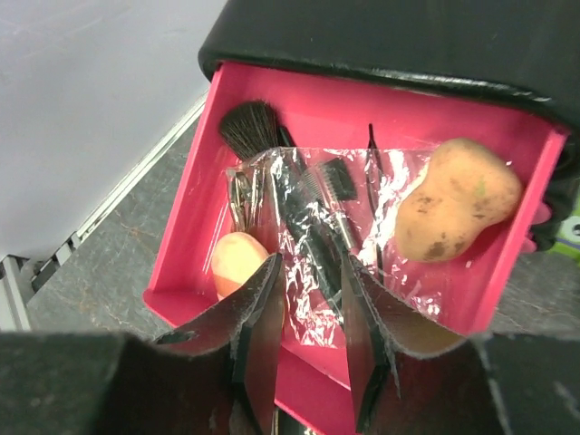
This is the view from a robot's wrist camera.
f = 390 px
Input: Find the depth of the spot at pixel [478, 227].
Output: The depth is 14.5 cm.
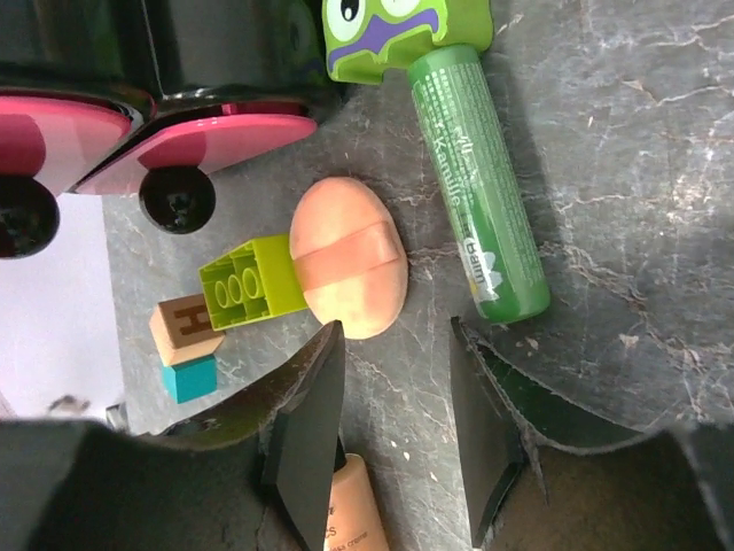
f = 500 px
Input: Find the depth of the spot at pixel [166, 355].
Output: The depth is 28.8 cm.
